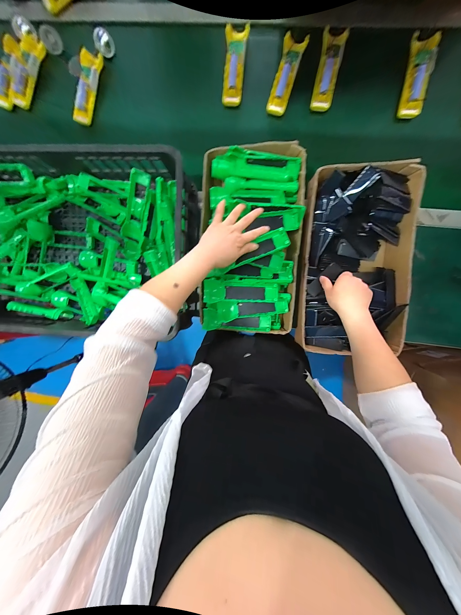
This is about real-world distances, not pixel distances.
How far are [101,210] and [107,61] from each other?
37.5 cm

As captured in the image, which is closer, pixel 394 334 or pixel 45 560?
pixel 45 560

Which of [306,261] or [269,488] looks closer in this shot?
[269,488]

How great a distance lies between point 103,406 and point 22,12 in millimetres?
987

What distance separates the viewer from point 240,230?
0.391m

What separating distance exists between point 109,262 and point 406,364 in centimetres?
103.1

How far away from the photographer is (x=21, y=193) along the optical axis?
1.662 feet

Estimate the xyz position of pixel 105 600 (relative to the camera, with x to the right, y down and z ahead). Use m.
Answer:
(-0.072, 0.168, 0.113)

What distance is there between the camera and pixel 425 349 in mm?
818

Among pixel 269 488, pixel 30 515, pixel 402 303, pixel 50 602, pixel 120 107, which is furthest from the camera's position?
pixel 120 107

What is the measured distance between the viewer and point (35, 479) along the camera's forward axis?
15.0 cm

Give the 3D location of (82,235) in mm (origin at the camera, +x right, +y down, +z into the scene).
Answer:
(-411, -200, 545)

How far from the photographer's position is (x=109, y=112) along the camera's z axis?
1.708 ft

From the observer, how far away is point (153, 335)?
0.280 metres

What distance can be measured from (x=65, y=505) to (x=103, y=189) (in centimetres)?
64.4

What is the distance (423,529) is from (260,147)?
0.592m

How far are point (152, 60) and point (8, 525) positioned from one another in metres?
0.841

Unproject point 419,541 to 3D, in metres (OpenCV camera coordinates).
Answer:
(0.144, 0.177, 0.149)

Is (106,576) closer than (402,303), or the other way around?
(106,576)

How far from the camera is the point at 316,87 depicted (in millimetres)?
473

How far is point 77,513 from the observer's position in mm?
141

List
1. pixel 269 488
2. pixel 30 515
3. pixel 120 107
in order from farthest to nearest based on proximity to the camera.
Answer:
pixel 120 107, pixel 269 488, pixel 30 515

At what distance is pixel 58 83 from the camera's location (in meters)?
0.525
